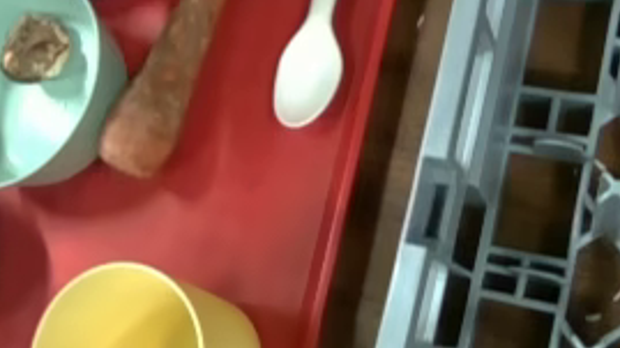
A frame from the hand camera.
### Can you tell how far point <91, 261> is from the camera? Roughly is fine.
398 millimeters

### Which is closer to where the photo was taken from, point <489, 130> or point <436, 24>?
point <489, 130>

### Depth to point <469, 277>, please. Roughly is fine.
319 millimeters

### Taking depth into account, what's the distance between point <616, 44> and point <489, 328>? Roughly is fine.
133 millimeters

